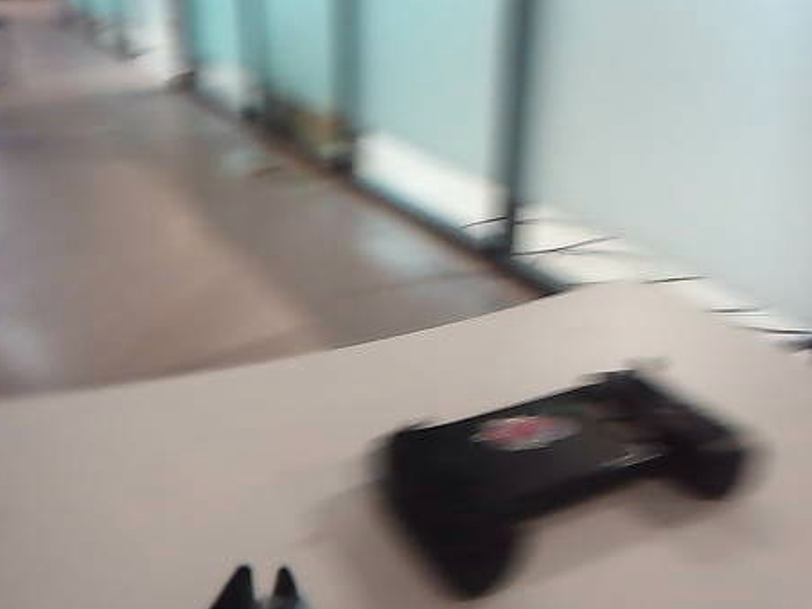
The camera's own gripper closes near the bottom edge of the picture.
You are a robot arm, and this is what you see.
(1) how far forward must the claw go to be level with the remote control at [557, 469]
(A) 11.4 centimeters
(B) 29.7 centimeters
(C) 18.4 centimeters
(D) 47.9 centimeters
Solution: B
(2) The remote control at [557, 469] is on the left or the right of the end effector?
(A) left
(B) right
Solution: B
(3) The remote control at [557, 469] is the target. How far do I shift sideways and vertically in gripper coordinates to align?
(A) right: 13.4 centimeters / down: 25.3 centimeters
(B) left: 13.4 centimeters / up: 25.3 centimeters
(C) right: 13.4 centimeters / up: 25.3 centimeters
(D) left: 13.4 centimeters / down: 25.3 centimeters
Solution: A
